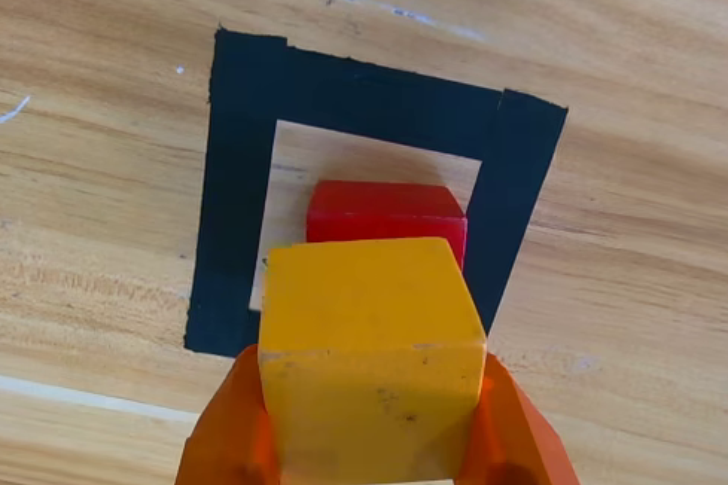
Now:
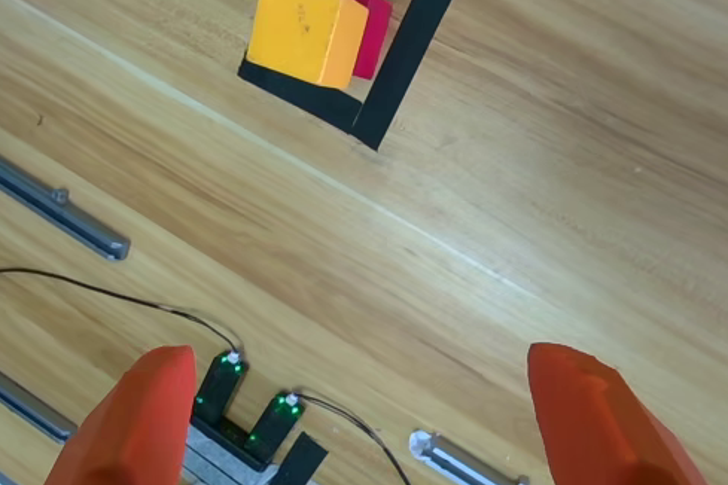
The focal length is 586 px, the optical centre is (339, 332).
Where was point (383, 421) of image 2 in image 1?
out of view
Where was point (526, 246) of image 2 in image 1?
[722, 464]
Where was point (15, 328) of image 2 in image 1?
out of view
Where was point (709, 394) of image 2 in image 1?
out of view
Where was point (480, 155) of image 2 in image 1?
[637, 370]
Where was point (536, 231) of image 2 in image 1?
out of view
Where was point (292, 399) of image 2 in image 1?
out of view
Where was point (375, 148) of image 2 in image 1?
hidden
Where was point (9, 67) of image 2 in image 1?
out of view
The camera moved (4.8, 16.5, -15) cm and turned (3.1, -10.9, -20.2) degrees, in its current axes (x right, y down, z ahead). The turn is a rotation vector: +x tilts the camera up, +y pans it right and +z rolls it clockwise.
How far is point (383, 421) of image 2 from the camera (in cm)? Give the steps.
In image 1: out of view, so can't triangulate
Depth by eye ≈ 40.6 cm
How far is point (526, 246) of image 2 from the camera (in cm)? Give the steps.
In image 1: (722, 464)
Lens distortion: small
With the camera's turn undone = (722, 464) rotated by (-3.1, 10.9, 20.2) degrees = (821, 689)
Disparity in y = 689 - 246 = 443 px
Pixels from centre = 689 - 332 = 357 px
Depth = (focal length × move down - pixels from centre × move ahead) / disparity = (586 × 16.5 - 357 × (-15)) / 443 = (9669 - (-5355)) / 443 = 15024 / 443 = 33.9 cm
